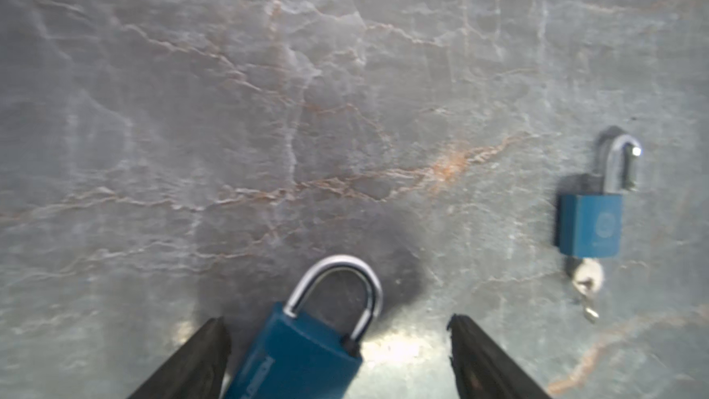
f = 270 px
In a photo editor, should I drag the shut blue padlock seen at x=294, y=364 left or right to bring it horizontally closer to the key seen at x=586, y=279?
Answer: Right
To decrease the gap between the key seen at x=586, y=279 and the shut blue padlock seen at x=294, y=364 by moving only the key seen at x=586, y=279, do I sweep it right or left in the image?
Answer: Left
